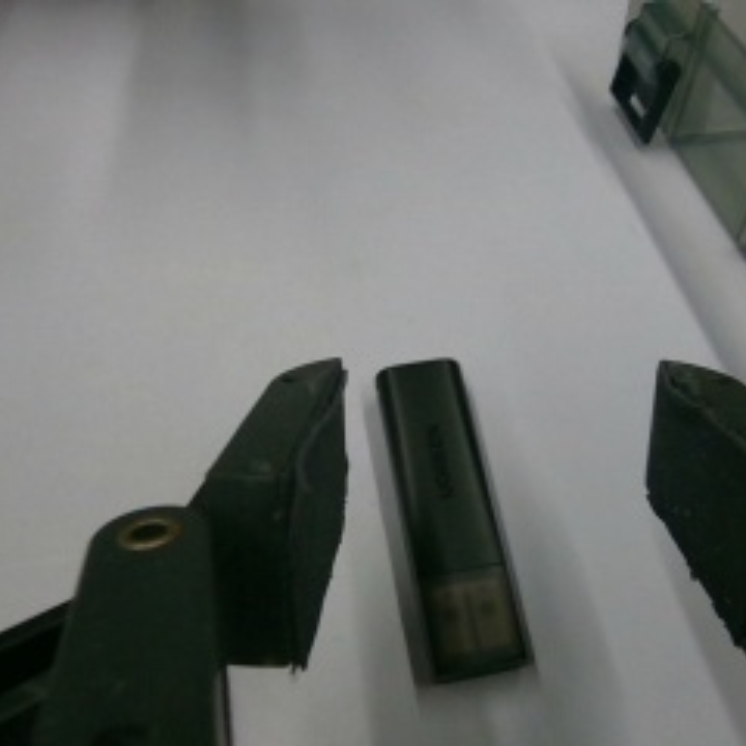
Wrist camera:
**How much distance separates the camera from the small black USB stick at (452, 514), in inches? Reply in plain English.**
The small black USB stick at (452, 514) sits 4.9 inches from the camera.

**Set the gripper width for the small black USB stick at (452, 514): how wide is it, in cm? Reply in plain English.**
The breadth of the small black USB stick at (452, 514) is about 1.5 centimetres.

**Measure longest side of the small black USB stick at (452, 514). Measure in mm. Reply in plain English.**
The true length of the small black USB stick at (452, 514), not its pixel size, is 62 millimetres.

